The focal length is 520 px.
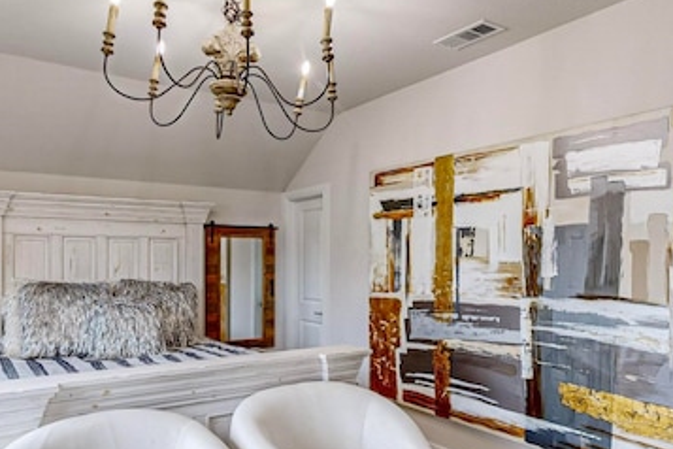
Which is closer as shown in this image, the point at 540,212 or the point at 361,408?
the point at 361,408

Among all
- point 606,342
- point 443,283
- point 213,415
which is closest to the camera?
point 213,415

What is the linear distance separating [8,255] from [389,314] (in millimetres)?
2825

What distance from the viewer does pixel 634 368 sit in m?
2.71

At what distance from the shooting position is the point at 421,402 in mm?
3608

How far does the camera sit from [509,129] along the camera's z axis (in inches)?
130

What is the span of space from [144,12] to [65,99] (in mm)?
1178

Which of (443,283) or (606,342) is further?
(443,283)

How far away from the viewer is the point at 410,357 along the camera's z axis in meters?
3.70

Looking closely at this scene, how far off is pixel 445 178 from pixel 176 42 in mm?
1865

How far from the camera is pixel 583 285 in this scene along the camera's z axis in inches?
114

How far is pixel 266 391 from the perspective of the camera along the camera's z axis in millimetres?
2313

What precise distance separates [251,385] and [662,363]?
1845 millimetres

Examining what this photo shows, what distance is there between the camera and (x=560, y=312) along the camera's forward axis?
2.97 meters

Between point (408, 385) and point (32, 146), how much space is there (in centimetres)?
317

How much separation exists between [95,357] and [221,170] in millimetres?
2004

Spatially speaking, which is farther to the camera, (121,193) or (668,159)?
(121,193)

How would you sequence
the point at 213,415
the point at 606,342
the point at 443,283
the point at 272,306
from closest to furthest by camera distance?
the point at 213,415 < the point at 606,342 < the point at 443,283 < the point at 272,306

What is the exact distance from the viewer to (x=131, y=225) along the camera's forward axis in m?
4.10

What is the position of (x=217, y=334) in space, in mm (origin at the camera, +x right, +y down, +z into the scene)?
(-1080, 997, 4541)

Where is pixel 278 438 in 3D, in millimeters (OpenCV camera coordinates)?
(-255, 911, 2163)

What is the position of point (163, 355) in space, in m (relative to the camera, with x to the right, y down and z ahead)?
(-1.14, 0.86, 3.24)

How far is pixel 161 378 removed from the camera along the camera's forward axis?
2.09 metres
